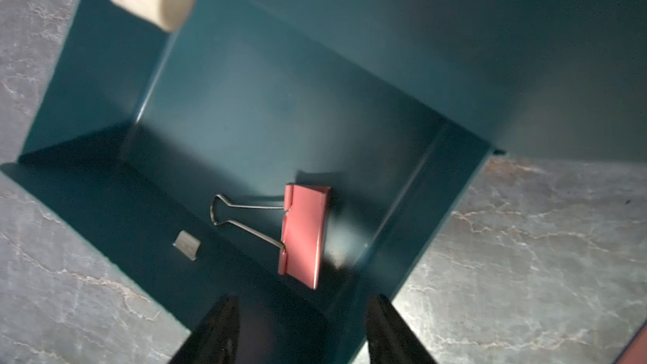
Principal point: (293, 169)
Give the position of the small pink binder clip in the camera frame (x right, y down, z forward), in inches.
(0.1, 0.9, 5.8)
